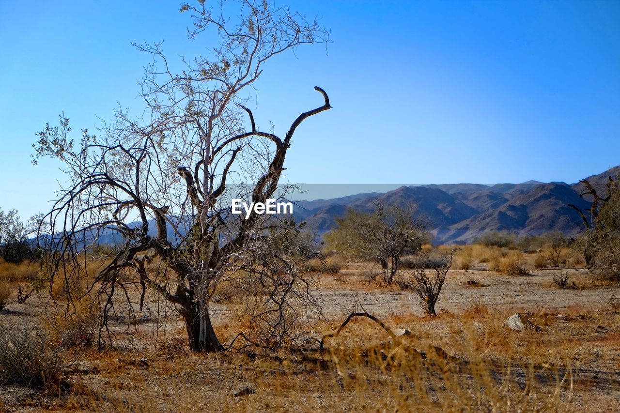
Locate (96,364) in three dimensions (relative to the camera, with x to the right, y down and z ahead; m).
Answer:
(-3.30, 2.45, 7.96)

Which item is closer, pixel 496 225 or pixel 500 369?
pixel 500 369

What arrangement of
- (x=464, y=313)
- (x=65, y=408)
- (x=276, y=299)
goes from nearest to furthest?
(x=65, y=408), (x=276, y=299), (x=464, y=313)

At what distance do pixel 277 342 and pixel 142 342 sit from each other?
347cm

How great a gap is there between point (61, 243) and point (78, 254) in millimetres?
275

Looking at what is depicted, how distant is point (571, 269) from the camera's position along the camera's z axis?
972 inches

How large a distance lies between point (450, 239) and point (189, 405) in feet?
239

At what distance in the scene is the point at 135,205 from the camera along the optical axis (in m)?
8.17

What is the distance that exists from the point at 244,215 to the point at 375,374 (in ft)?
10.3

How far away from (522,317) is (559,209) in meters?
69.4

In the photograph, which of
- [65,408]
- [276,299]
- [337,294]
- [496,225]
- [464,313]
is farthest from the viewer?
[496,225]

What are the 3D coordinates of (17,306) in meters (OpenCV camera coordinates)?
(-9.30, 3.17, 16.34)

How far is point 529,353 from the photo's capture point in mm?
8062

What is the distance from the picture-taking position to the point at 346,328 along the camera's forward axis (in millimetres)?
10203

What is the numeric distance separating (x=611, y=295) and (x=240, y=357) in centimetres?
1351

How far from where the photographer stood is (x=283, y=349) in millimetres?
8445

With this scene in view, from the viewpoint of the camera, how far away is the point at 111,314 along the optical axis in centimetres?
1468

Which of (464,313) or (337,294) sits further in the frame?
(337,294)

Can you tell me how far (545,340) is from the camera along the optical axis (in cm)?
930

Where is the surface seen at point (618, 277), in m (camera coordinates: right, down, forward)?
(11.69, 2.68, 19.50)

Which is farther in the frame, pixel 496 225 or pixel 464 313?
pixel 496 225

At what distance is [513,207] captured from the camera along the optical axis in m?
79.9

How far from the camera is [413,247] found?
96.2 feet
